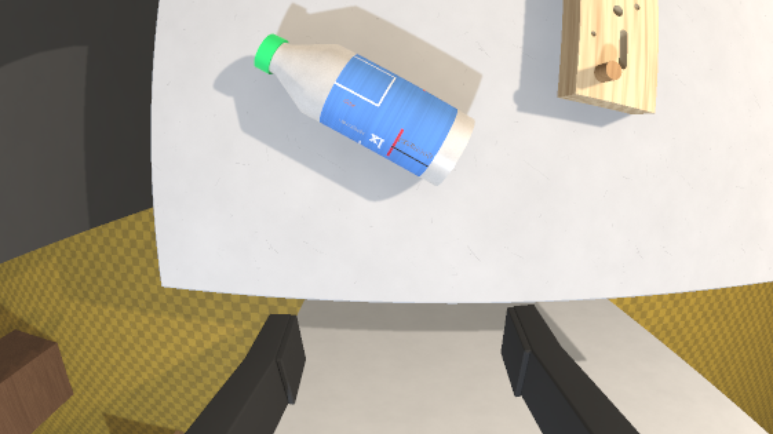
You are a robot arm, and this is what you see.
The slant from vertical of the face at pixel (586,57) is 89 degrees.
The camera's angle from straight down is 11 degrees.
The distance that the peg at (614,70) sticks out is 2.0 cm.
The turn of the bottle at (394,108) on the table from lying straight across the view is 29 degrees.
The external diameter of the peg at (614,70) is 1.5 cm.
